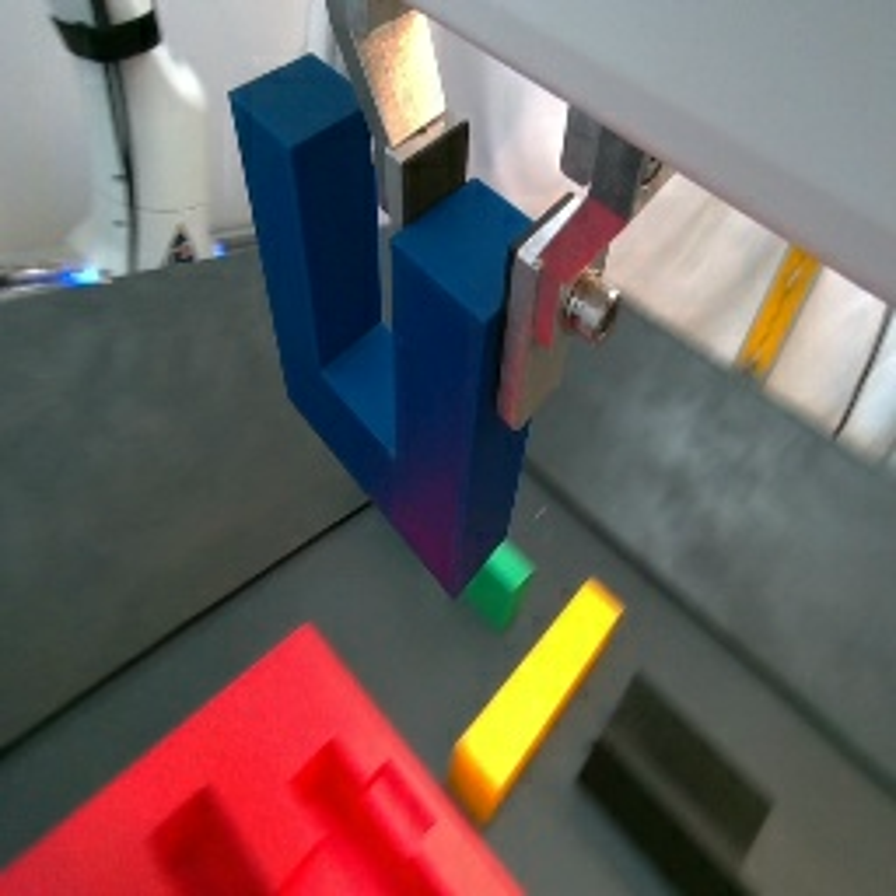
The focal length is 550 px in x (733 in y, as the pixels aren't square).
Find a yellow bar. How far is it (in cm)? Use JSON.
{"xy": [491, 757], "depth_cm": 38.1}
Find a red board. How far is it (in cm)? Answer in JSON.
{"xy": [292, 778], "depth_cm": 32.3}
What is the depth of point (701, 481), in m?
0.61
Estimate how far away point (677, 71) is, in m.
0.07
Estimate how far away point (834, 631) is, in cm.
53.4
